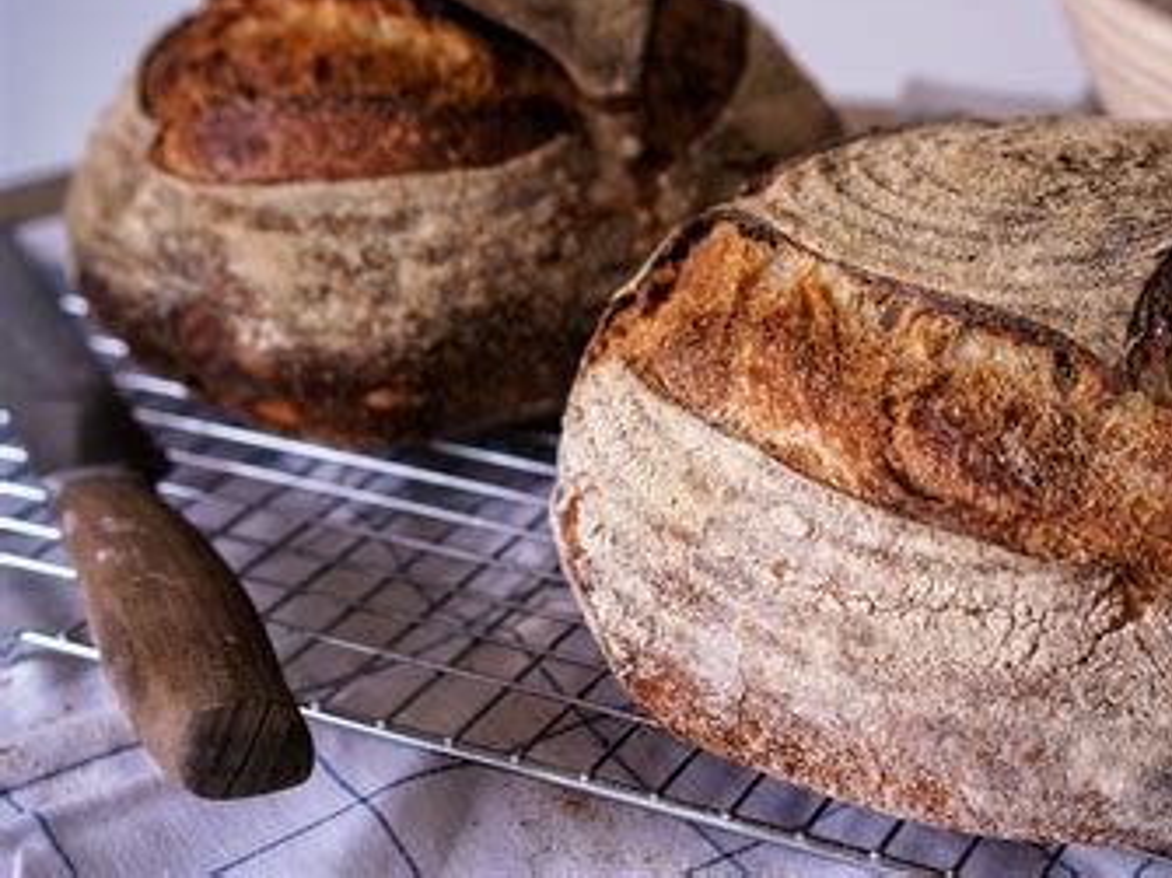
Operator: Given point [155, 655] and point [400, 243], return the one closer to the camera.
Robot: point [155, 655]
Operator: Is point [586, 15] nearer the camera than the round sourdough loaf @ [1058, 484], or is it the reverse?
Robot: round sourdough loaf @ [1058, 484]
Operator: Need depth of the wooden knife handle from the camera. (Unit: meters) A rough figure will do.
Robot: 0.56
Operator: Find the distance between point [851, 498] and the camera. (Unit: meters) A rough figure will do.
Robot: 0.56
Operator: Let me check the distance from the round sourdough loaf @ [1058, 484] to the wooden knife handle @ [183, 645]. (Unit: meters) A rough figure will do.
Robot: 0.19
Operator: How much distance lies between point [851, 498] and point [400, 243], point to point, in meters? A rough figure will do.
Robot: 0.19
